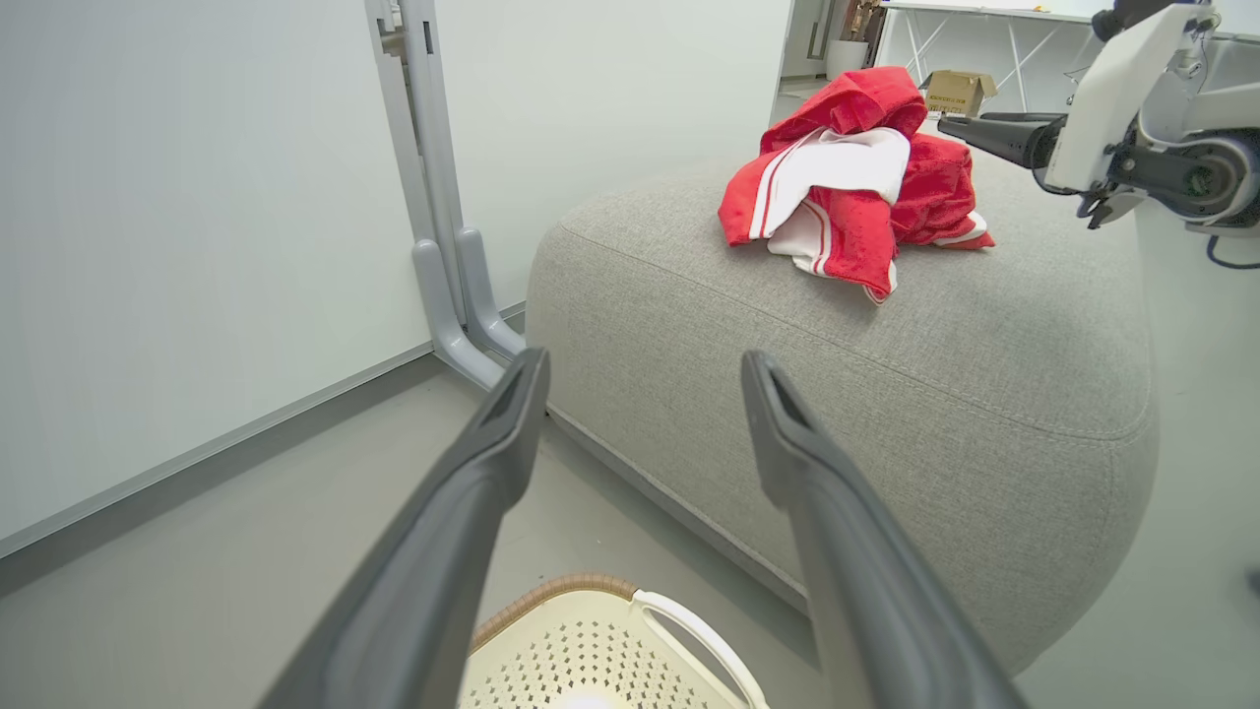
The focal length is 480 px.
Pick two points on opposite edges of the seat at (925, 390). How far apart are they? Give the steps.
Real size ≈ 52.1 cm
Endpoints: (532, 265), (1155, 463)
Size in the image = √((1155 - 532)² + (463 - 265)²) = 654 px
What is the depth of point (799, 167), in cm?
37.9
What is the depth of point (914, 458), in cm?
31.0
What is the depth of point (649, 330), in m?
0.425
